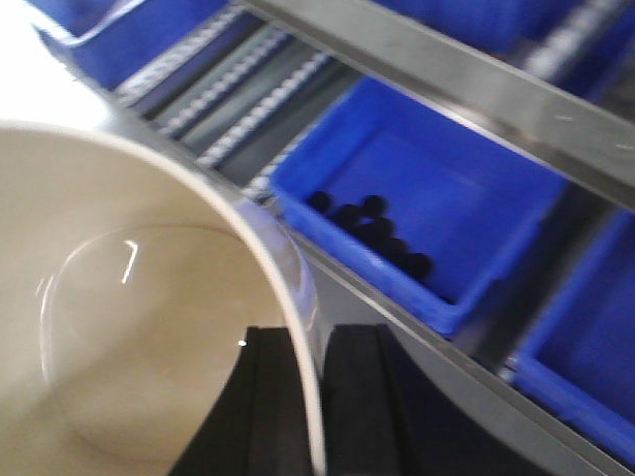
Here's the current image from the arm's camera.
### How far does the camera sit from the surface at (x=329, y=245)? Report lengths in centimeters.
98.4 cm

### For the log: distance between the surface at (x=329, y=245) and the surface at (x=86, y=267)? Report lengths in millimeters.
820 mm

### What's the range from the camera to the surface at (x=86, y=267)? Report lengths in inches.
6.7 in

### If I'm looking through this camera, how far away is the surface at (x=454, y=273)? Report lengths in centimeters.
90.4 cm

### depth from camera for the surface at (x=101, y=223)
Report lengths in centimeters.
15.9 cm

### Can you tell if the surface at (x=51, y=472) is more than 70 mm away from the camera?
yes

